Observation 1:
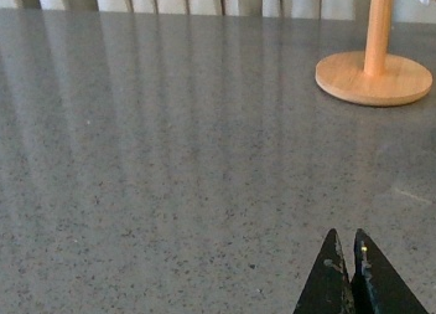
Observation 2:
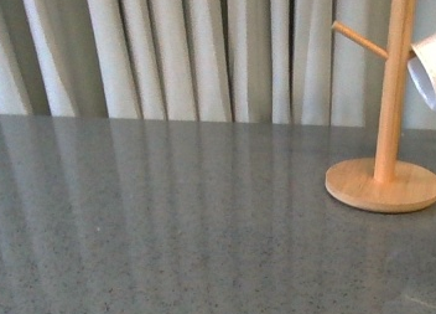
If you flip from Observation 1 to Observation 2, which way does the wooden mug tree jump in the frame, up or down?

Down.

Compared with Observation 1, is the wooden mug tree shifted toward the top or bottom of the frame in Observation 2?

Bottom.

